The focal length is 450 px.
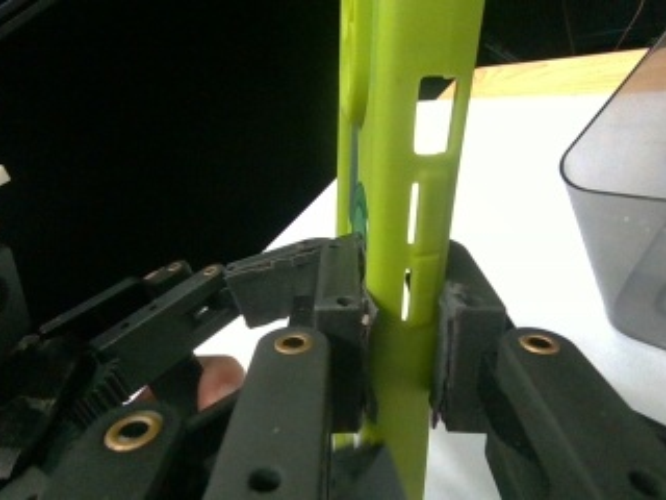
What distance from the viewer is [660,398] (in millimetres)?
190

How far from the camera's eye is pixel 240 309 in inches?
6.32

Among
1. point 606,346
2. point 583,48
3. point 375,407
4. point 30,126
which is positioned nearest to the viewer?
point 375,407

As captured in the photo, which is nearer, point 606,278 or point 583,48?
point 606,278

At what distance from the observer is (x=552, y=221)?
0.961 feet

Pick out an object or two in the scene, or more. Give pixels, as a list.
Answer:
- phone case (404,209)

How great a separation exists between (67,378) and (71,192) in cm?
79.6

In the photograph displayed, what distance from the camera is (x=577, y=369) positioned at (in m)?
0.064

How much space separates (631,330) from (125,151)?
853 mm

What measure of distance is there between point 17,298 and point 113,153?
0.792 metres

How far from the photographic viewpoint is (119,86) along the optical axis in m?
0.820

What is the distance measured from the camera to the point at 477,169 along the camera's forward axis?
37.7 centimetres

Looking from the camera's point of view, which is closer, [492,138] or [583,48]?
[492,138]

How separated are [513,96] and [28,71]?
753mm

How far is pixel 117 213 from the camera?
856 millimetres

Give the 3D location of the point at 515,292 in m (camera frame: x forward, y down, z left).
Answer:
(0.270, 0.026, -0.110)

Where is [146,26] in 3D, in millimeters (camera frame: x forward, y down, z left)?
(826, -407, 338)

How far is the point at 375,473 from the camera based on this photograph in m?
0.078
